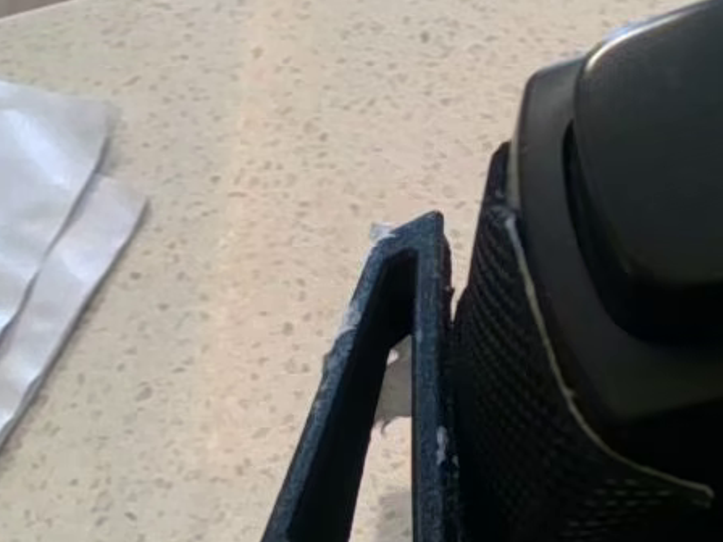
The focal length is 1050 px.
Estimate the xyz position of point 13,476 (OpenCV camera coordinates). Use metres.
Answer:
(-0.113, 0.067, 0.344)

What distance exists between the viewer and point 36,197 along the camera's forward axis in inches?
15.19

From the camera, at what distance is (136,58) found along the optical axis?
40.2 cm

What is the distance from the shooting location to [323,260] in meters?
0.33

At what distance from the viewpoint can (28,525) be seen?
0.33 meters

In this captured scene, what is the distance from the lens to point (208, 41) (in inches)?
15.32

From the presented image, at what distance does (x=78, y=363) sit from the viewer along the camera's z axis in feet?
1.16

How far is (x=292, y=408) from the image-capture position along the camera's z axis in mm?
312

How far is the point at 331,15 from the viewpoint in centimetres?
37.0

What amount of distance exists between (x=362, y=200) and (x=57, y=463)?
13.0 centimetres

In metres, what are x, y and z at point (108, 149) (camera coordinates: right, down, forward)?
(-0.092, -0.045, 0.387)

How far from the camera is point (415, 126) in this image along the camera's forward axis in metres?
0.34

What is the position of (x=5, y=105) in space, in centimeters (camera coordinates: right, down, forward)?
(-13.7, -6.5, 41.2)
